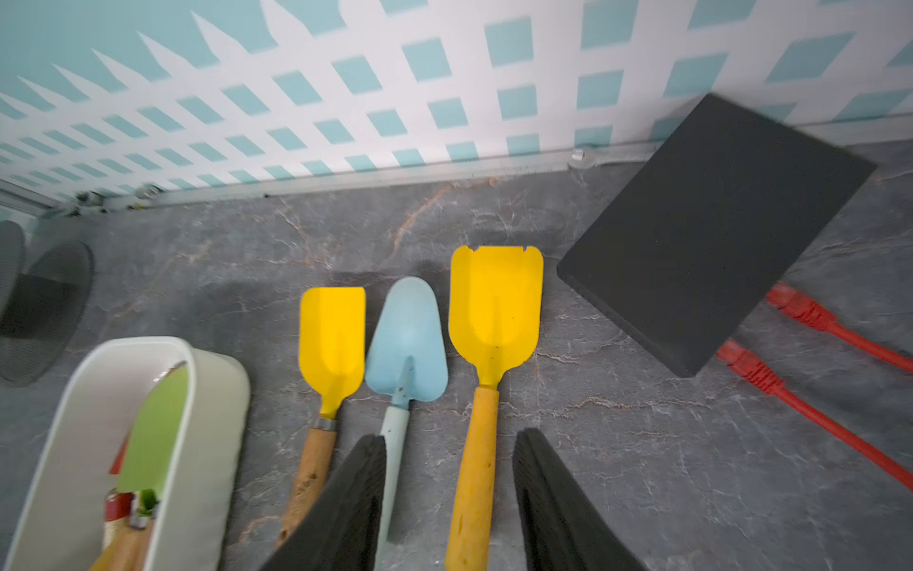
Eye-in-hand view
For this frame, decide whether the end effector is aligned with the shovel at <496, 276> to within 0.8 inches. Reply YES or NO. NO
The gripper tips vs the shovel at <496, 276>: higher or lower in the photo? lower
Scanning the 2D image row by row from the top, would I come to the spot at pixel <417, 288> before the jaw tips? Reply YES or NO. YES
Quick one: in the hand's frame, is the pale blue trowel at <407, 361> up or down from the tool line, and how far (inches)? 3.4 inches down
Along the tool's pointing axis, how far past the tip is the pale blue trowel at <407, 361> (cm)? around 14.0 centimetres
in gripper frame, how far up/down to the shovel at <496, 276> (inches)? 0.9 inches down
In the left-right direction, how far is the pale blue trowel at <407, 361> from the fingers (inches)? 1.4 inches left
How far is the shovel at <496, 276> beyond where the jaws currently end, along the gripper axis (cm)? around 16.1 centimetres
